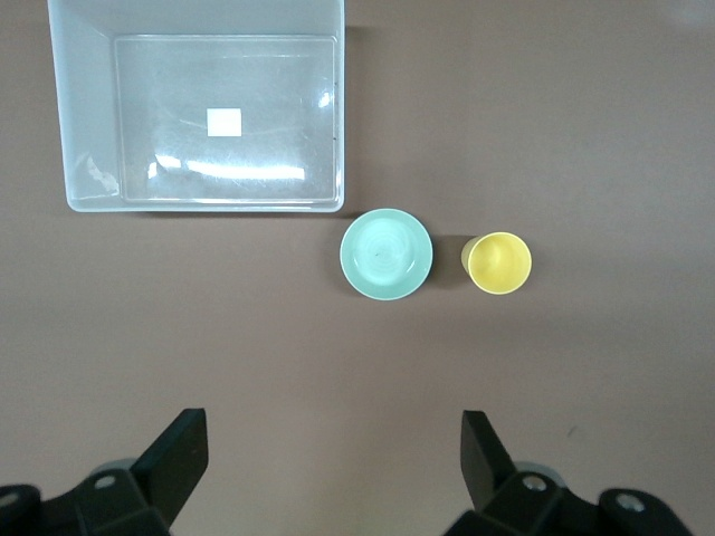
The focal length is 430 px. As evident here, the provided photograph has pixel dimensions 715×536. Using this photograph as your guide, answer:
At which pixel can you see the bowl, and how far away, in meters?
[384, 254], 0.602 meters

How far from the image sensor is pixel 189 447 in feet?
0.445

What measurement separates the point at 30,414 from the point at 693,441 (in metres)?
0.986

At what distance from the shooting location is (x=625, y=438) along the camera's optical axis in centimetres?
64.3

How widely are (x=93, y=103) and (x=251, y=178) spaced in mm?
206

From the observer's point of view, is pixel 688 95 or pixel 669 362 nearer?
pixel 688 95

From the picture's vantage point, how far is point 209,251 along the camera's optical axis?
60.0 cm

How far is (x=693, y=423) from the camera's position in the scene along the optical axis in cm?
64.1

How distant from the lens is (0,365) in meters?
0.620

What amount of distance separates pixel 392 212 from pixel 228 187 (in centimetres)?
22.6

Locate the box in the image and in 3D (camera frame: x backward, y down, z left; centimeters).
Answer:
[89,197], at (-52.1, -9.2, 32.9)

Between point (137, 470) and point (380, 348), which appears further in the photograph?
point (380, 348)

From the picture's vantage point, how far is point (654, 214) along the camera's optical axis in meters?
0.597

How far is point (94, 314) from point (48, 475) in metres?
0.263

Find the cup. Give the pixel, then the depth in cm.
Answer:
(498, 262), 57.3 cm

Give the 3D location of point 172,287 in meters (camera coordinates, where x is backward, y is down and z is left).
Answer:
(-0.606, 0.021, 0.265)

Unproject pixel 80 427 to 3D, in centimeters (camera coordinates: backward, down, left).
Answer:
(-63.5, 22.9, 41.4)

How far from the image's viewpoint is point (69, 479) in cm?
64.6

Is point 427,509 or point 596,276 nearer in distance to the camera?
point 596,276

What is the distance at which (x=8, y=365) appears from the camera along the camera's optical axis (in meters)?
0.620
